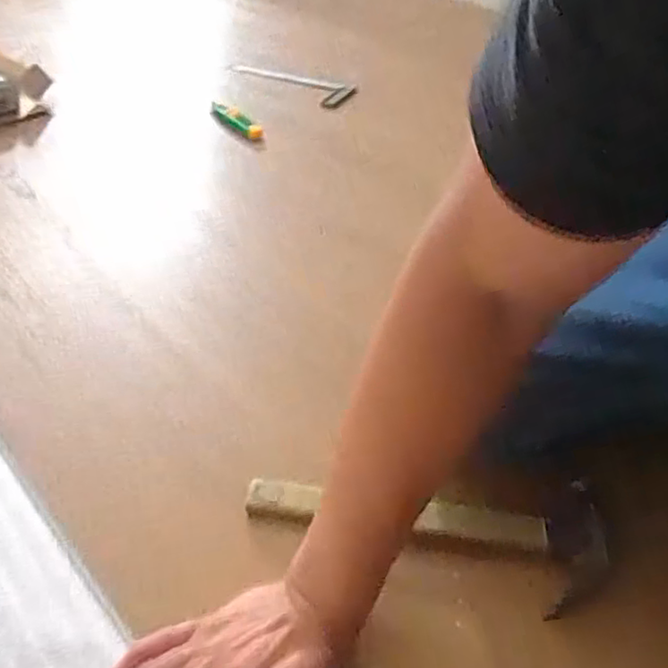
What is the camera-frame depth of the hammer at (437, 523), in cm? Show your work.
Edge pixels: (245, 512), (600, 514)
Actual size parallel to the image plane ~ 28.1 cm
Size in pixels = sqrt((600 - 245)**2 + (514 - 512)**2) = 355 px
Focal length ~ 630 px
Distance = focal length * actual size / size in pixels = 630 * 28.1 / 355 = 49.9 cm
